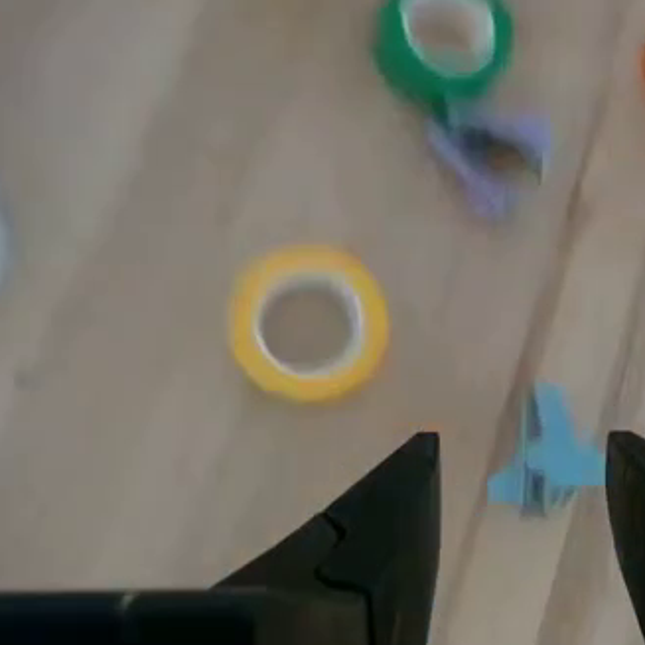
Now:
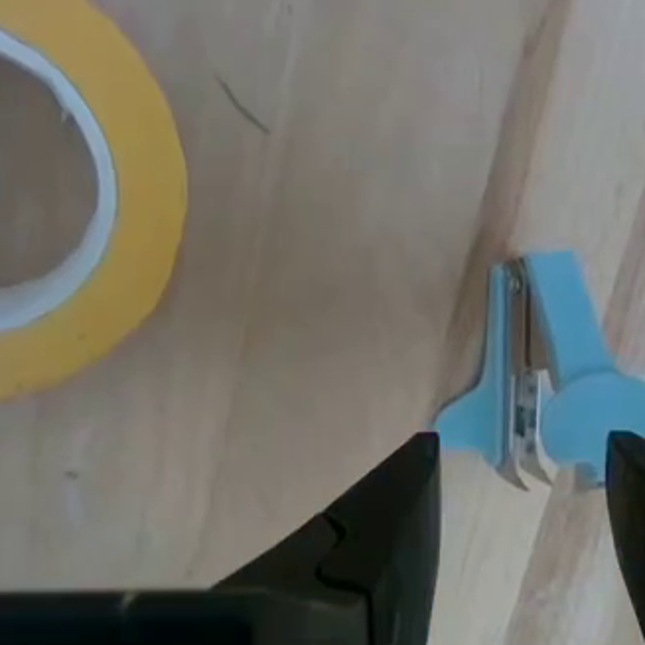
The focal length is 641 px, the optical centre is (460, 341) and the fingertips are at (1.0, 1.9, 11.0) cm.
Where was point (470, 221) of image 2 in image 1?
[511, 375]
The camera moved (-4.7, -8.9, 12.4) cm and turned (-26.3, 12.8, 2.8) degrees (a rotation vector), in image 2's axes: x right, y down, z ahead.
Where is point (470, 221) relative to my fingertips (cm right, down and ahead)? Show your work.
Same point in image 1: (511, 375)
Lens distortion: small
Without the rotation = (511, 375) rotated by (26.3, -12.8, -2.8) degrees = (356, 64)
Shift in y = 64 - 221 = -157 px
Pixels from centre = 64 - 341 = -277 px
Depth = (focal length × move down - pixels from centre × move ahead) / shift = (641 × (-8.9) - (-277) × 12.4) / (-157) = (-5704.9 - (-3434.8)) / (-157) = -2270.1 / (-157) = 14.5 cm
Right of the camera = (x - centre x) × depth / focal length = (470 - 460) × 14.5 / 641 = 0.2 cm
Down from the camera = (y - centre y) × depth / focal length = (221 - 341) × 14.5 / 641 = -2.7 cm
Offset = (right, down, depth) - fingertips = (0.2, -2.7, 14.5) - (1.0, 1.9, 11.0) = (-0.8, -4.6, 3.5) cm
Would the fingertips close on that exact spot? no
